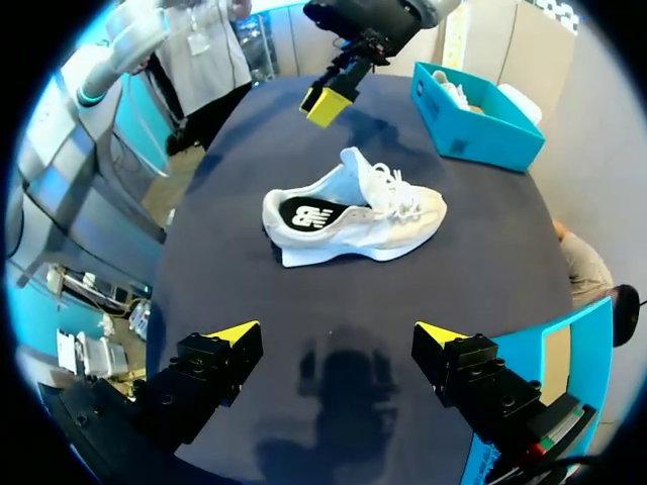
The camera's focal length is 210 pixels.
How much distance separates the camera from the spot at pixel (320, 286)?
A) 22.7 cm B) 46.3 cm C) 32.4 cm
C
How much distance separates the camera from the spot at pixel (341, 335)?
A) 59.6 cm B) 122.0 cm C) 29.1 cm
C
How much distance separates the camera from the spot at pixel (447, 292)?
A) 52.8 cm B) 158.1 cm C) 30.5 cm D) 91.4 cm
C
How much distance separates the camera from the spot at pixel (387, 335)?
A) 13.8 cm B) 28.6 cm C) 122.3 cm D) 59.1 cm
B
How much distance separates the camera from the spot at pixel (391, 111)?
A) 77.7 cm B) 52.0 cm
B
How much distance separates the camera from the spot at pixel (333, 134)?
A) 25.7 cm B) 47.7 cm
B
